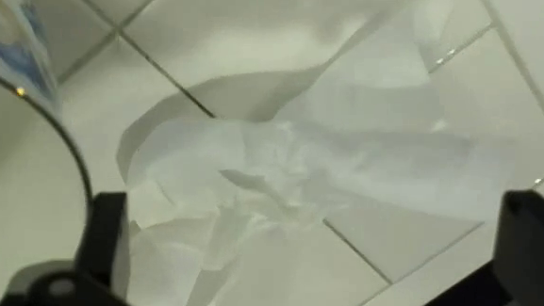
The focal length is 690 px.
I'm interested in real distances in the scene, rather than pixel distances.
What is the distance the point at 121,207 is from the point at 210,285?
0.602ft

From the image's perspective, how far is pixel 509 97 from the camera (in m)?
0.324

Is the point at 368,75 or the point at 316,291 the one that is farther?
the point at 316,291

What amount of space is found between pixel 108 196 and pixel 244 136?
11.5 cm

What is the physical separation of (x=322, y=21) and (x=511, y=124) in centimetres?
12.2

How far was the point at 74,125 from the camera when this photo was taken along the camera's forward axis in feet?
0.835

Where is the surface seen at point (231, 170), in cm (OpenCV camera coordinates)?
(-1.6, 0.7, 26.5)

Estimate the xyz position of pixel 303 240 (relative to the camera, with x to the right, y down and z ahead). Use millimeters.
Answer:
(14, 42, 339)

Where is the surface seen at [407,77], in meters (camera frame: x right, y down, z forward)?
(0.055, -0.031, 0.293)

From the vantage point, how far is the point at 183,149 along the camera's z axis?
0.851ft

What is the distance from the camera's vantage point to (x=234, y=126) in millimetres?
260

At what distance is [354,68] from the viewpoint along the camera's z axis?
0.282 m

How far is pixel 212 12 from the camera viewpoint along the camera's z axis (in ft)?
0.804

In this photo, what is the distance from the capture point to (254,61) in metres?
0.264

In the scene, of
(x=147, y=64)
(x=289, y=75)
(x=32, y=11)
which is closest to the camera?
(x=32, y=11)

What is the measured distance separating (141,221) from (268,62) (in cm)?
8.3

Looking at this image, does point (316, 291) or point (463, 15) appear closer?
point (463, 15)

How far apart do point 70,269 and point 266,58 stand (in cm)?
16.2

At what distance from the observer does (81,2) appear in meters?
0.225

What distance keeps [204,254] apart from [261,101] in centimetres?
6.9

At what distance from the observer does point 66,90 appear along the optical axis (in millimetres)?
244

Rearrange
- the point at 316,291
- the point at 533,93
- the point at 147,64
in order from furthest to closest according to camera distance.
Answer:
the point at 316,291, the point at 533,93, the point at 147,64
